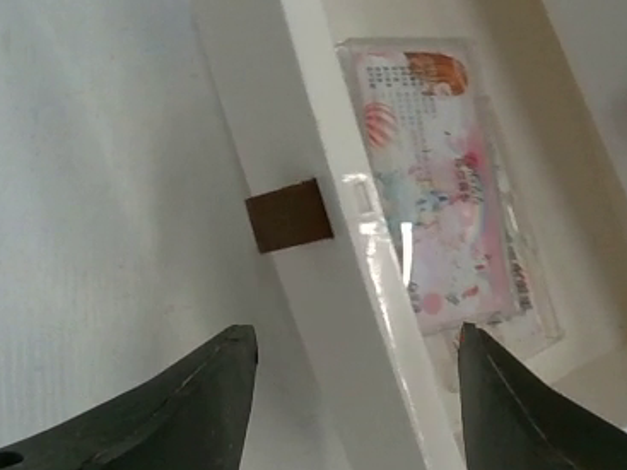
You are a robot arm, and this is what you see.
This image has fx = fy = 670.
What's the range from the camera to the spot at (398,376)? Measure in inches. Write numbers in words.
eight inches
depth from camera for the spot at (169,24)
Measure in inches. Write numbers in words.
fourteen inches
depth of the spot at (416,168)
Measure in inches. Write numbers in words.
eleven inches
